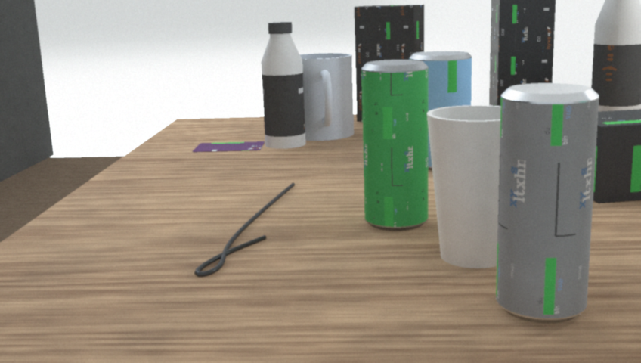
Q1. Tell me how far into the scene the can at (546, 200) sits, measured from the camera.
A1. 41.4 centimeters

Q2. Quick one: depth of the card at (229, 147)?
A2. 96.0 centimeters

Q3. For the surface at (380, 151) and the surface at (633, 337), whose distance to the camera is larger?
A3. The surface at (380, 151)

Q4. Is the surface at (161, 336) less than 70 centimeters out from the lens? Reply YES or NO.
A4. YES

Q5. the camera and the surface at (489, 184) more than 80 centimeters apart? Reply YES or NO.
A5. NO

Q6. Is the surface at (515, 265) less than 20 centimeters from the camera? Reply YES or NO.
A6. NO

